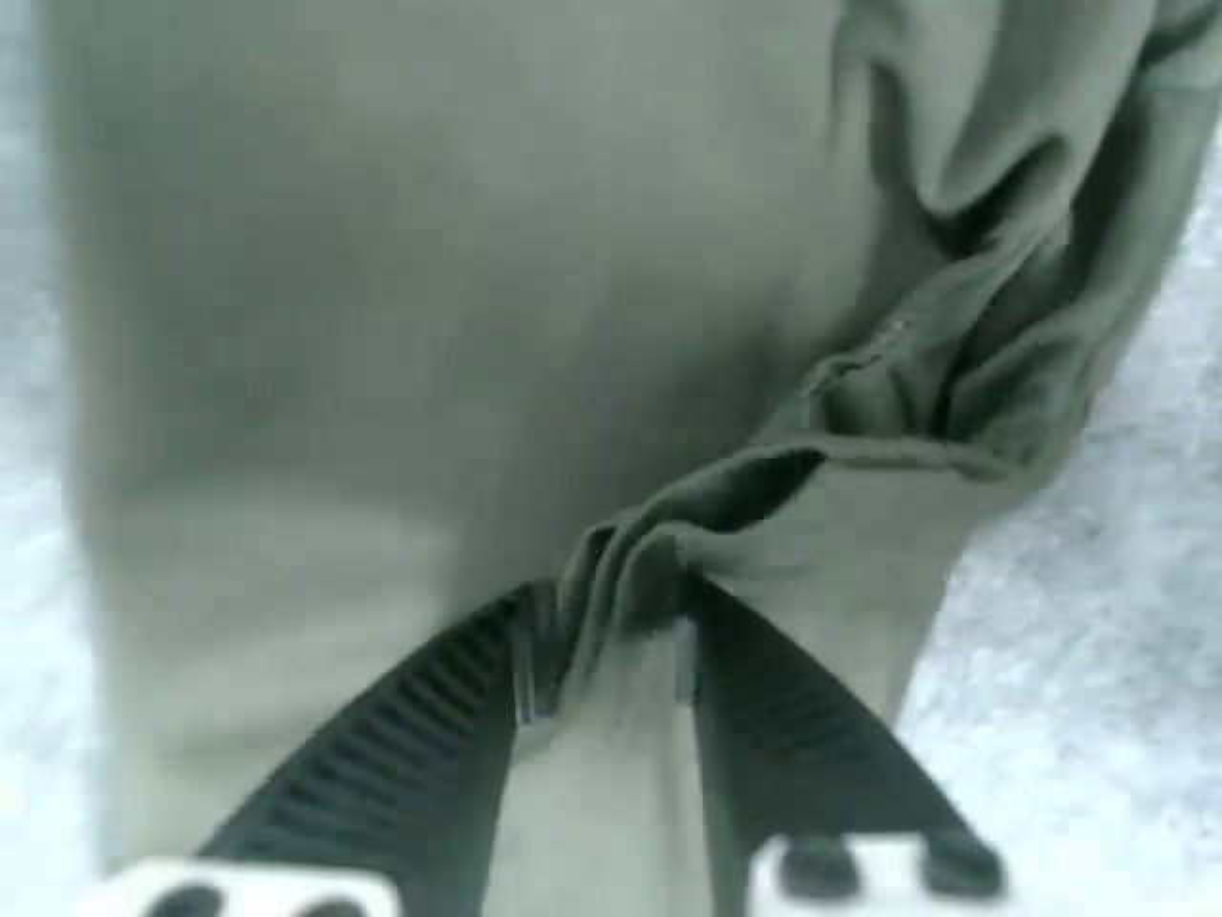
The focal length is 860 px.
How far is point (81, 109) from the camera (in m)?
0.107
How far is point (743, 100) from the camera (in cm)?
11.3
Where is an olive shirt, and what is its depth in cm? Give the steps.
Position in the image: (749, 295)
Endpoints: (77, 457), (1062, 457)
Span in the image = 1062 - 77 = 985 px
True span ~ 14.6 cm
Distance from the camera = focal length * true span / span in the image = 860 * 14.6 / 985 = 12.7 cm
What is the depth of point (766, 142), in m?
0.116
